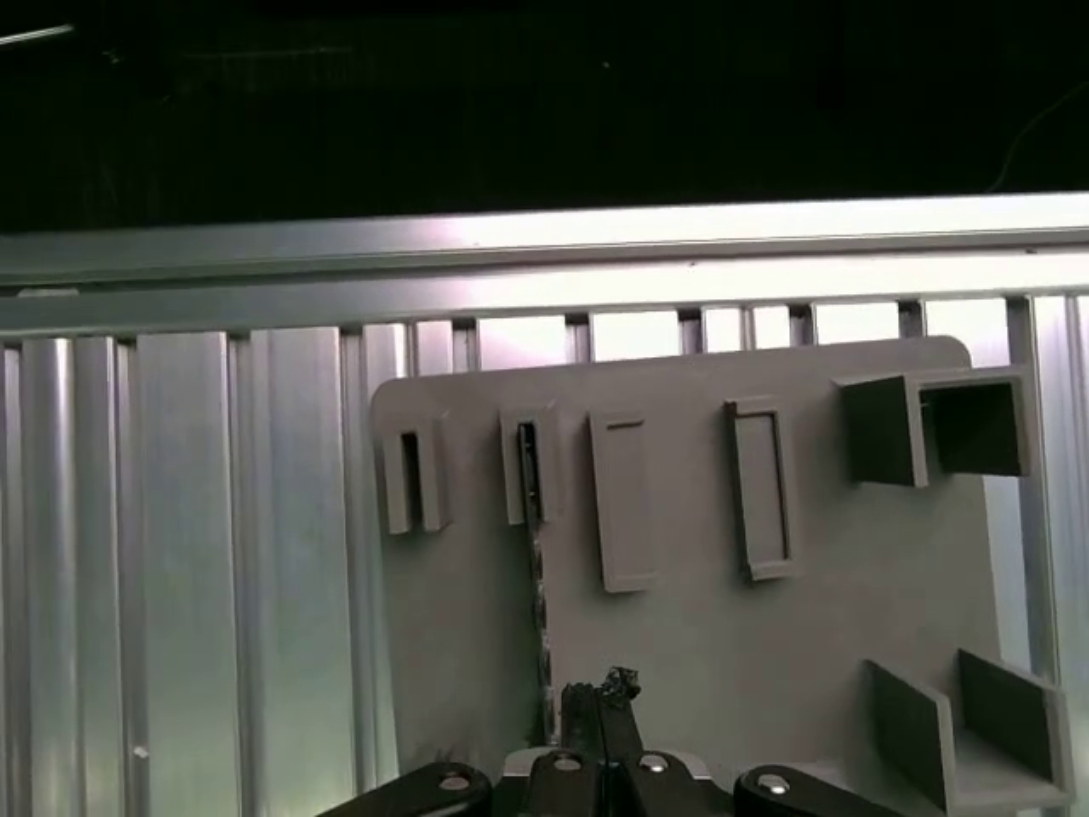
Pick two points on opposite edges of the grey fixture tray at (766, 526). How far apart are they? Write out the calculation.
Physical span ≈ 20.6 cm
Edges: (390, 619), (988, 573)
Span in pixels = √((988 - 390)² + (619 - 573)²) = 600 px
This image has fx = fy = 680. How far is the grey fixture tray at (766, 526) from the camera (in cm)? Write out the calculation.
Distance = focal length × physical span / span in pixels = 680 × 20.6 / 600 = 23.3 cm
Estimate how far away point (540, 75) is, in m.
1.00
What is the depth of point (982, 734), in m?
0.22
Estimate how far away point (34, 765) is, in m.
0.23
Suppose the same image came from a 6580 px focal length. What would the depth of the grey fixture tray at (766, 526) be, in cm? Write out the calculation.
Distance = focal length × physical span / span in pixels = 6580 × 20.6 / 600 = 225.9 cm
